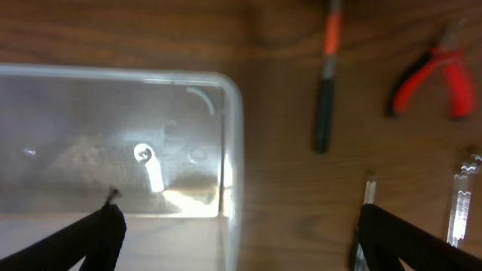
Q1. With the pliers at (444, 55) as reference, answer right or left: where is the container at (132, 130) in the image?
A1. left

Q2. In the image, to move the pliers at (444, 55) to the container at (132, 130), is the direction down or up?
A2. down

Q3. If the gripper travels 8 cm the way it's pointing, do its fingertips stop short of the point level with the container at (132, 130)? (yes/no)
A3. yes

